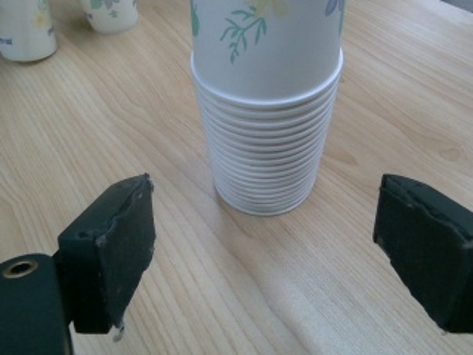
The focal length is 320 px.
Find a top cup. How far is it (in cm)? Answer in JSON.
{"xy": [266, 40], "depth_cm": 11.4}
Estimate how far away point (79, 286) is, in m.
0.066
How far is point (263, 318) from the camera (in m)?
0.174
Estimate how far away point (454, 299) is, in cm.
6.9
